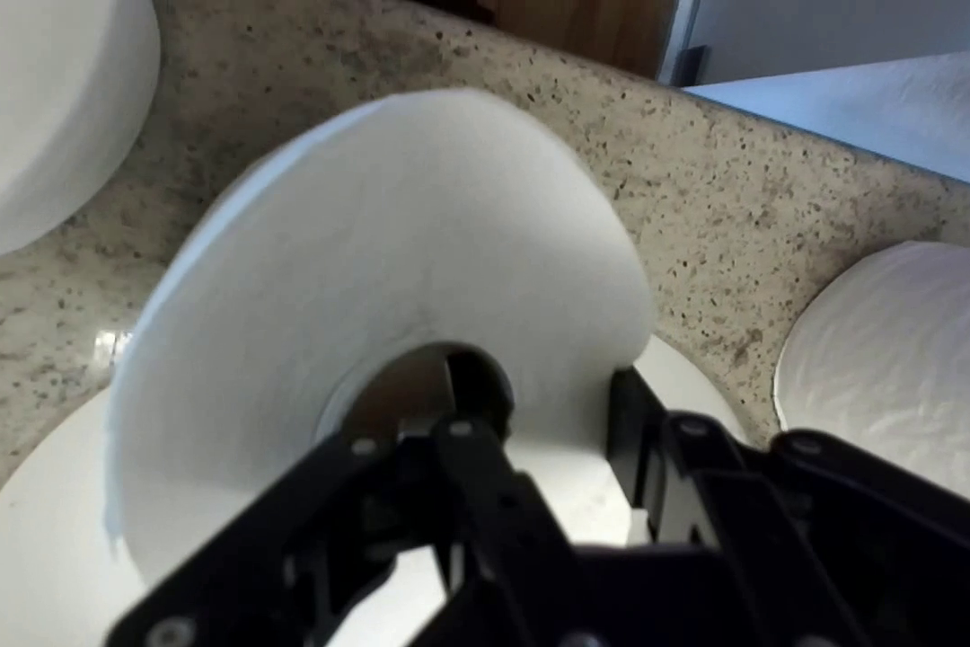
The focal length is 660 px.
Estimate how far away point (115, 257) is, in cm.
23.6
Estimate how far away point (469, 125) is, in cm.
12.2
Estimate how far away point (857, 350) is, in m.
0.300
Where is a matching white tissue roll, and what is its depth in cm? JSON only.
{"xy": [420, 230], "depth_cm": 12.5}
